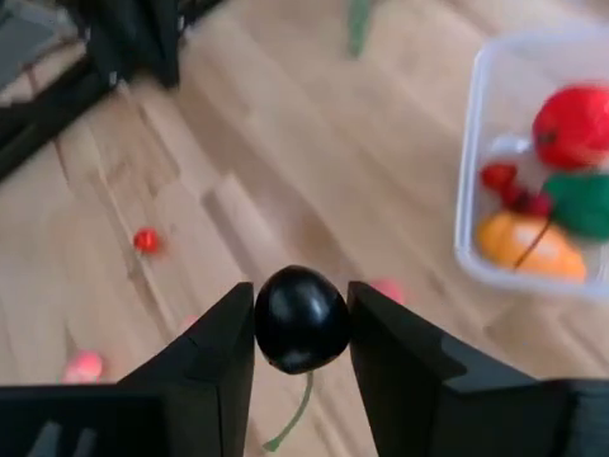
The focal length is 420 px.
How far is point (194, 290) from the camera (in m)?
0.398
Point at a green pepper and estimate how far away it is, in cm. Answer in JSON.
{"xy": [595, 205], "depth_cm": 26.2}
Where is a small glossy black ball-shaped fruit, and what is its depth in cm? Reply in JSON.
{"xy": [302, 311], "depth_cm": 9.4}
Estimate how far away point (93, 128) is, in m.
0.530
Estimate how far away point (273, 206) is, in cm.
39.9
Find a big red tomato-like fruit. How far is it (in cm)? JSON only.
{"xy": [581, 126], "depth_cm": 27.6}
